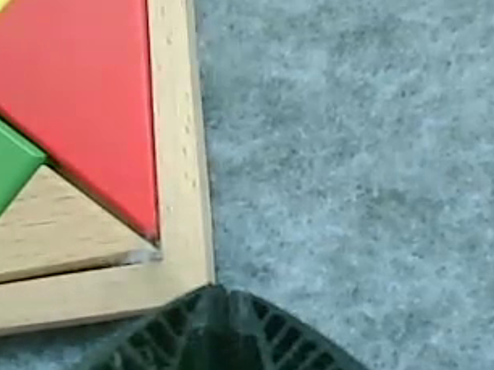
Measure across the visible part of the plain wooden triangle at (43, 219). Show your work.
Real size: about 2.2 cm
Opposite edges: (36, 172), (52, 273)
Apparent size = sqrt((52 - 36)^2 + (273 - 172)^2) = 102 px
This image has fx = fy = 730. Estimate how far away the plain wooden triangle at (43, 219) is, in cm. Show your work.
Distance from the camera = focal length * real size / apparent size = 730 * 2.2 / 102 = 15.7 cm
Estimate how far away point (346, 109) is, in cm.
15.7
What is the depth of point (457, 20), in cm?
16.0
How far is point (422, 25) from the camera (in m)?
0.161
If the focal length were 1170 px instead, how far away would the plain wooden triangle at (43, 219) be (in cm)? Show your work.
Distance from the camera = focal length * real size / apparent size = 1170 * 2.2 / 102 = 25.2 cm
